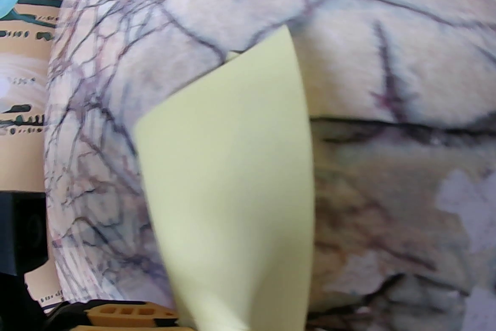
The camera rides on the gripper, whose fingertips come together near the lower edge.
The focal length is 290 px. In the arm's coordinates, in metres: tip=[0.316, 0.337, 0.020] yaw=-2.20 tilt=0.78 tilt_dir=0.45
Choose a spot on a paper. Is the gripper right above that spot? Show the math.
Paper: pixel (229, 172)
Where the gripper would land: (279, 311)
Offset right in the image ~ -0.026 m
Offset up in the image ~ 0.051 m
Image right, in the arm's axes = (cos(yaw), sin(yaw)) = (cos(-2.20), sin(-2.20)) = (-0.589, -0.808)
Image up, in the arm's axes = (-sin(yaw), cos(yaw)) = (0.808, -0.589)
Move = offset right * image right + offset up * image up = -0.026 * (-0.589, -0.808) + 0.051 * (0.808, -0.589) = (0.057, -0.009) m
New position = tip + move = (0.316, 0.337) + (0.057, -0.009) = (0.373, 0.328) m
Distance to move = sqrt(0.057**2 + (-0.009)**2) = 0.058 m
Lined up (within 0.02 m)? 0.058 >= 0.02, so no
